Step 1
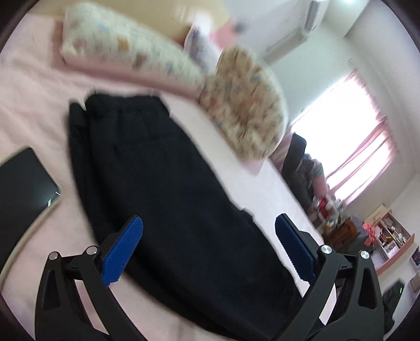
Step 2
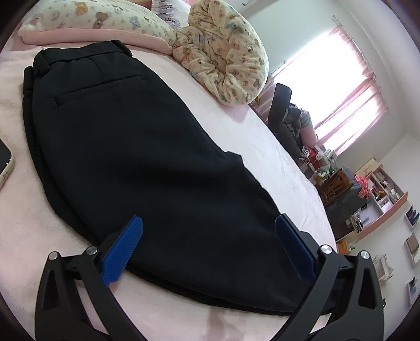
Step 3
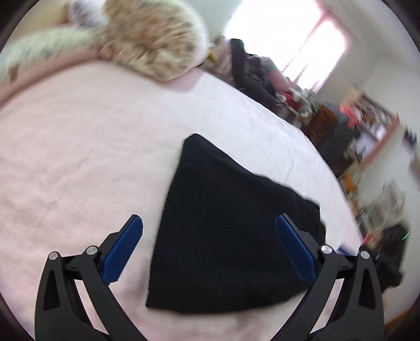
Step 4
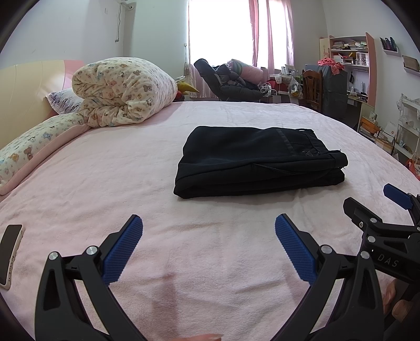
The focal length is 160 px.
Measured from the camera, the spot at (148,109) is 61.4 centimetres away.
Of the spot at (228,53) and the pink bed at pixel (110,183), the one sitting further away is the spot at (228,53).
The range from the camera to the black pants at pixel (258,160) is 22.3 centimetres.
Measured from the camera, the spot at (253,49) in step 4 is 187.1 centimetres away.
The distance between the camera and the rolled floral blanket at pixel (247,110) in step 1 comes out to 64.4 centimetres.
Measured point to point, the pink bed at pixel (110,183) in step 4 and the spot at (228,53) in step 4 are 253.8 centimetres apart.
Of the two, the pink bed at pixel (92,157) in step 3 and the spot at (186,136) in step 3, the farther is the spot at (186,136) in step 3.
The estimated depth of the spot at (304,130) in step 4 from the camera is 36.4 centimetres.
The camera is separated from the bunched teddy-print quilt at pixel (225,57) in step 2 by 53.2 centimetres.
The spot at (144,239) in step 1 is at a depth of 14.2 centimetres.
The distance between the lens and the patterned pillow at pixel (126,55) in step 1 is 24.2 centimetres.
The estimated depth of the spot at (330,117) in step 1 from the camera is 186.6 centimetres.
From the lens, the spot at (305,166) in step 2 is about 207.9 centimetres away.
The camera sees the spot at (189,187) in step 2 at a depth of 17.8 centimetres.
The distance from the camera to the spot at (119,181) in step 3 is 17.9 centimetres.
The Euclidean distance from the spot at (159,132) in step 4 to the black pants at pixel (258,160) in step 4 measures 39.7 centimetres.
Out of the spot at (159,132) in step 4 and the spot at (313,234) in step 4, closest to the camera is the spot at (313,234) in step 4.
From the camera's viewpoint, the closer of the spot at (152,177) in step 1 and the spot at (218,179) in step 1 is the spot at (152,177) in step 1.
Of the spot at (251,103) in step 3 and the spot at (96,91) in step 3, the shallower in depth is the spot at (96,91) in step 3.
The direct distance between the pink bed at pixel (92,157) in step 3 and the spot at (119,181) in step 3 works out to 5.6 centimetres.
